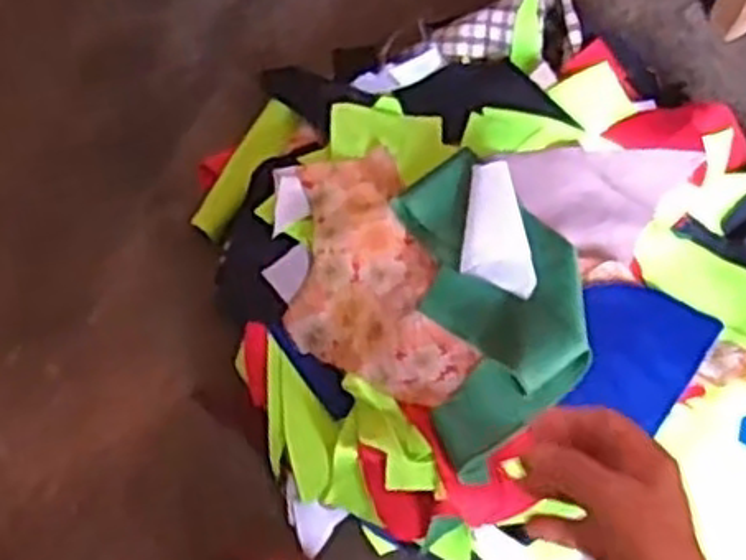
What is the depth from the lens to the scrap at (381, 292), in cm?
80.3
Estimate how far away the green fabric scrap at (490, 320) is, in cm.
76.4
